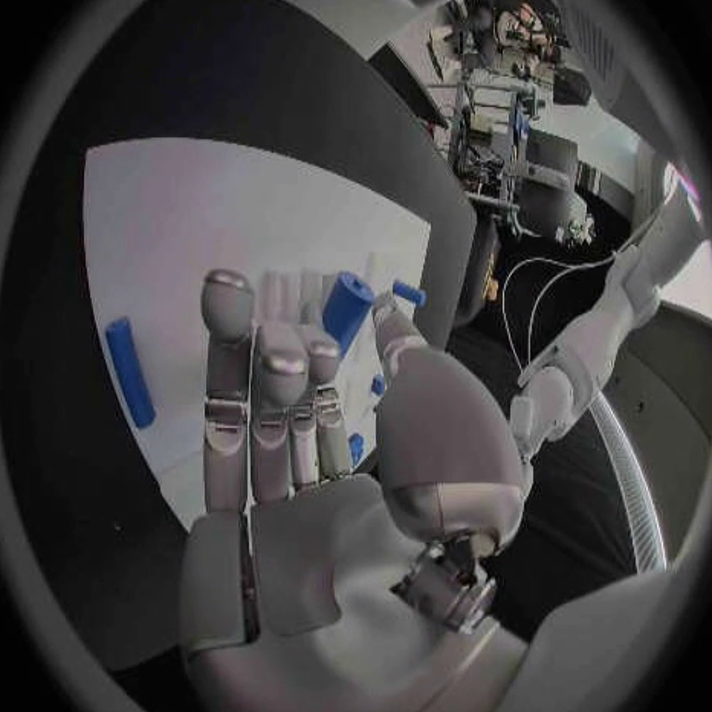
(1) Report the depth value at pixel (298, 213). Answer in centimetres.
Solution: 13
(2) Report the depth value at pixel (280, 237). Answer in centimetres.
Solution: 13
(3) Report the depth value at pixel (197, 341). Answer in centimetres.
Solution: 11
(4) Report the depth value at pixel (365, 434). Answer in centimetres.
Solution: 37
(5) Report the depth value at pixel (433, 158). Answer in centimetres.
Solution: 24
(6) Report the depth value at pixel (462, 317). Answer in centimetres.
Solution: 142
